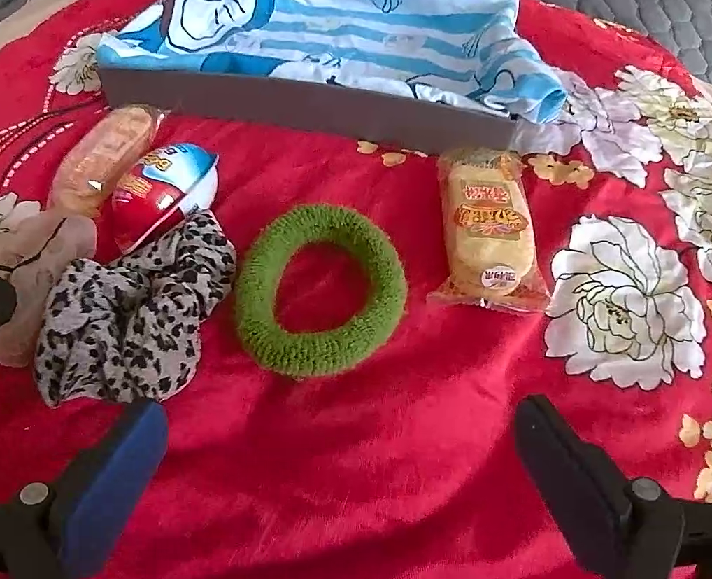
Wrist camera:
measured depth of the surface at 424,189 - 0.232 m
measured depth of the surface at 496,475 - 0.149 m
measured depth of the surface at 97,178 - 0.210 m
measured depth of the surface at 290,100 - 0.245 m
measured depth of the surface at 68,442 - 0.143 m
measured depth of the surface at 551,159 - 0.245 m
